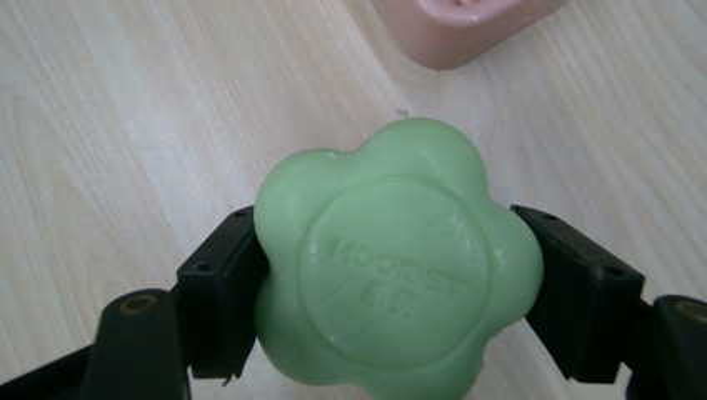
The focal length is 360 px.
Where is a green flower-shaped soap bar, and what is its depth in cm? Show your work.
Position in the image: (406, 262)
Edges: (269, 259), (541, 259)
Apparent size = 541 − 269 = 272 px
True size ≈ 5.5 cm
Distance = focal length × true size / apparent size = 360 × 5.5 / 272 = 7.3 cm
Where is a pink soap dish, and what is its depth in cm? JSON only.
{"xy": [446, 30], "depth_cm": 13.1}
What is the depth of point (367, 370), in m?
0.070
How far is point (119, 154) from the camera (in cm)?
16.0
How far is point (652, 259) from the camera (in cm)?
15.0
